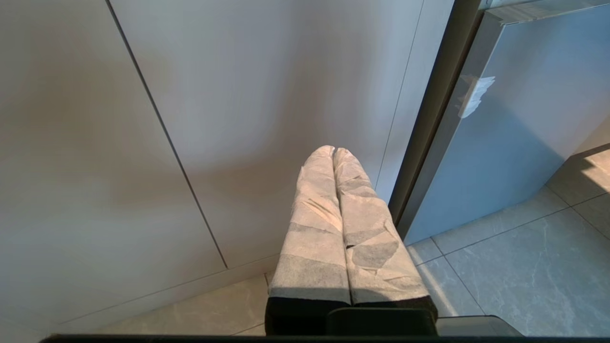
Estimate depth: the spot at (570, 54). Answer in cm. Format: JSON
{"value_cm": 62.3}
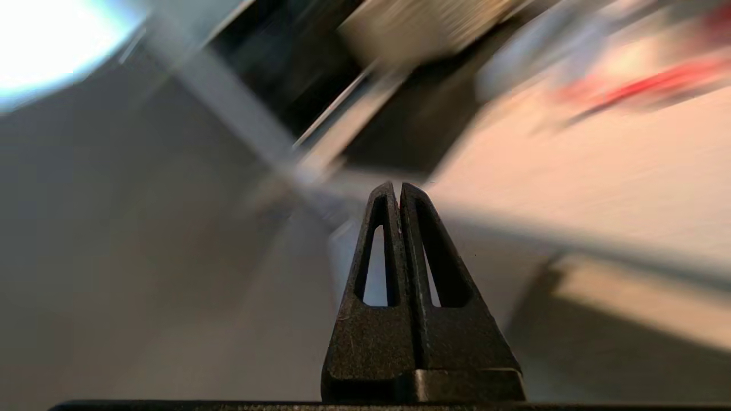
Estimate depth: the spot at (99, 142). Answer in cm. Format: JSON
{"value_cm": 49.2}
